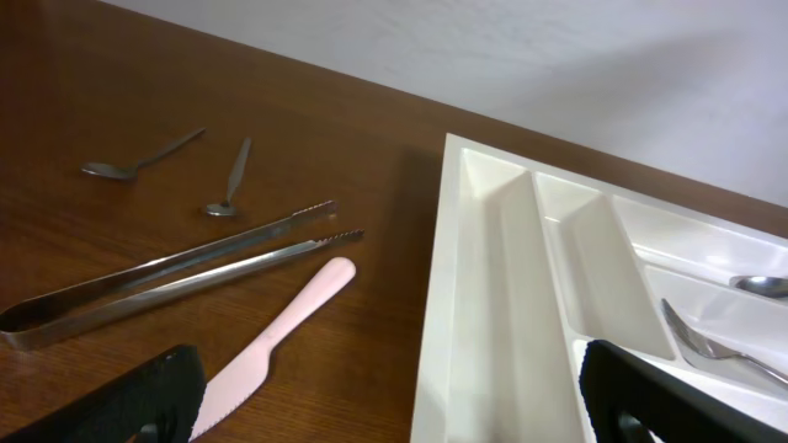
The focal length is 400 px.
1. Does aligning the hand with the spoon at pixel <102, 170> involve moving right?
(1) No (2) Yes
1
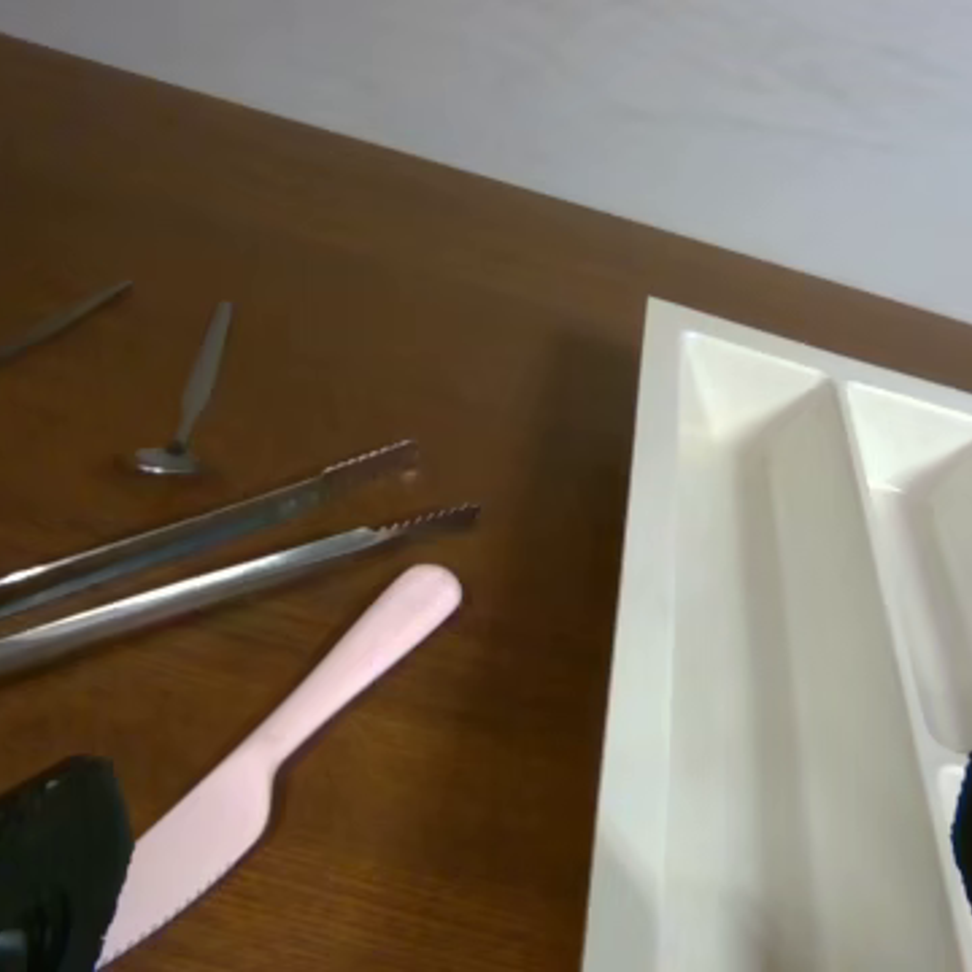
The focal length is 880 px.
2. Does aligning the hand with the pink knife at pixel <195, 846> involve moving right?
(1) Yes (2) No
2
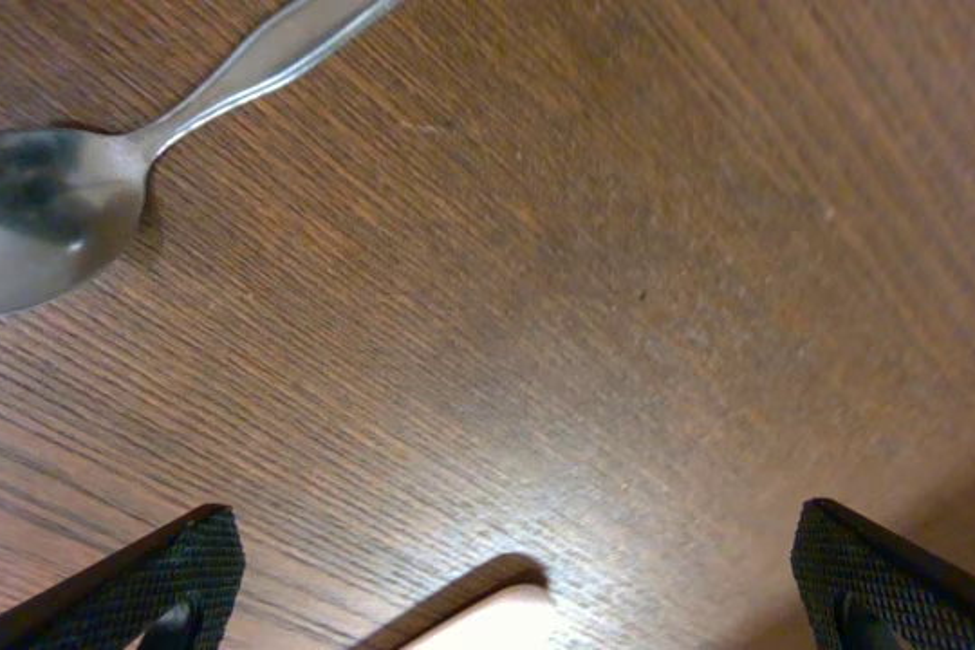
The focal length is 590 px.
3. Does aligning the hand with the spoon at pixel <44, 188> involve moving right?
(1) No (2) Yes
1
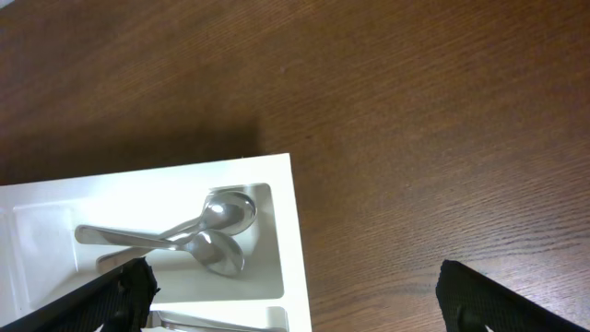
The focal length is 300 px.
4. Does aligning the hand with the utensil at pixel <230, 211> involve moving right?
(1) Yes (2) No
2
